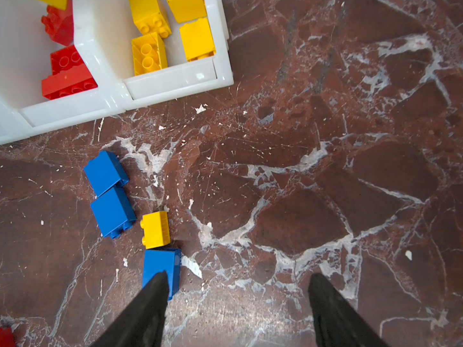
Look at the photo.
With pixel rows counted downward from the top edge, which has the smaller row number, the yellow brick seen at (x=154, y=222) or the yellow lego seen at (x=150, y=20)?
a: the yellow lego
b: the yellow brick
a
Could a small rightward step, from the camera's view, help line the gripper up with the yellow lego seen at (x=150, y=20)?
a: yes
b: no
b
